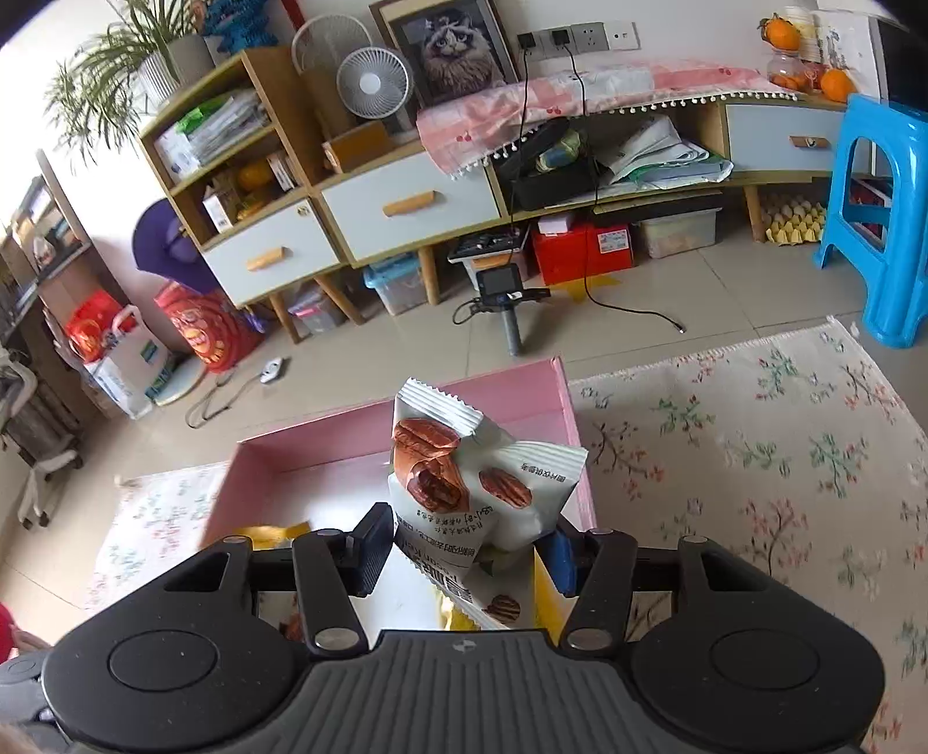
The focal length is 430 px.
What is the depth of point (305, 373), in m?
1.086
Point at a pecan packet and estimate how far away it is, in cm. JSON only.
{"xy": [464, 482], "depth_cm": 11.3}
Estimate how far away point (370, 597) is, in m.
0.234
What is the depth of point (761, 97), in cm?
57.0
